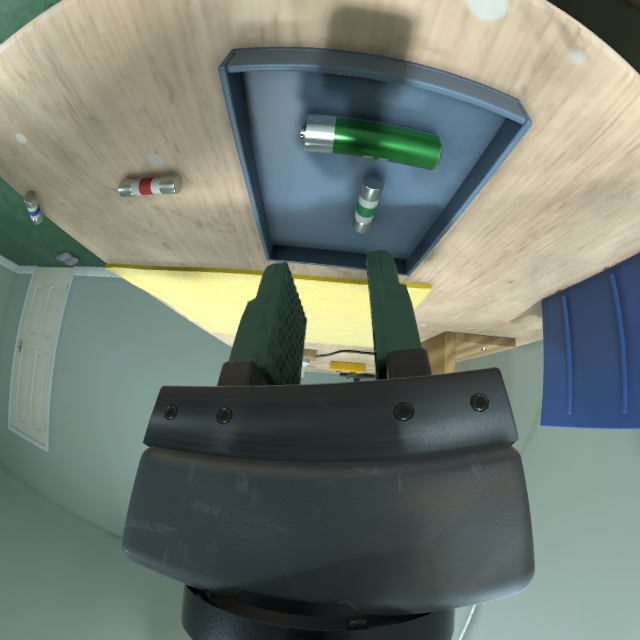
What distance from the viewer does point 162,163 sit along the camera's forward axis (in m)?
0.117

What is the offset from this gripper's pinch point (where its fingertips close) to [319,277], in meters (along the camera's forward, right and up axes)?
(0.119, -0.007, 0.023)

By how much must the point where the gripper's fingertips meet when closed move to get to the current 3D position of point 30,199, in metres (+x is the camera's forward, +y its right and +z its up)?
(-0.014, -0.205, 0.069)

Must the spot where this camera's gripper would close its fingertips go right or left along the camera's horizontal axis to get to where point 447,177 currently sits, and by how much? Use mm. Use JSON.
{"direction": "right", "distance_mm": 51}

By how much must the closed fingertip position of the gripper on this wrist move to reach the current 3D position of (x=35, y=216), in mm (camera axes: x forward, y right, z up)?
(4, -220, 64)

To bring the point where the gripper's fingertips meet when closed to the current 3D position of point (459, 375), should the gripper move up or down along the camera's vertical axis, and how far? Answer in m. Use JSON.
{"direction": "down", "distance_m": 0.027}

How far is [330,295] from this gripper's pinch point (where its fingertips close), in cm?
15.7

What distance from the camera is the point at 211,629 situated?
0.094ft

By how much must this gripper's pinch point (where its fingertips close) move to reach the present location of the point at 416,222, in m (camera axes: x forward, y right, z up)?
(0.021, 0.048, 0.041)

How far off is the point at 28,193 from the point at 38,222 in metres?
0.036

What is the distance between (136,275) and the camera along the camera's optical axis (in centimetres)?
26.9

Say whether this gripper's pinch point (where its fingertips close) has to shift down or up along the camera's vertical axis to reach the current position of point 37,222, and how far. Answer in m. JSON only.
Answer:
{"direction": "up", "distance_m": 0.063}

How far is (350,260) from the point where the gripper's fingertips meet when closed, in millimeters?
70

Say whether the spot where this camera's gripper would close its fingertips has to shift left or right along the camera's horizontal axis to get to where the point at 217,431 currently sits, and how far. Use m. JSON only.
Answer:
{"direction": "left", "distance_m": 0.031}

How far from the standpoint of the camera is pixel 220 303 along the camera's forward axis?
0.350 metres

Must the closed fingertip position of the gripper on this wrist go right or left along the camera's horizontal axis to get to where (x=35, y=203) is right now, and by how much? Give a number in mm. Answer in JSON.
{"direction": "left", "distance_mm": 207}

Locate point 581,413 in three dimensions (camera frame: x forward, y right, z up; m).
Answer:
(0.160, 0.212, -0.076)

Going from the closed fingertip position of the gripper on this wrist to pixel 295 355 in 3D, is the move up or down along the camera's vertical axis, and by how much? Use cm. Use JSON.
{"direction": "down", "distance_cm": 2.8}
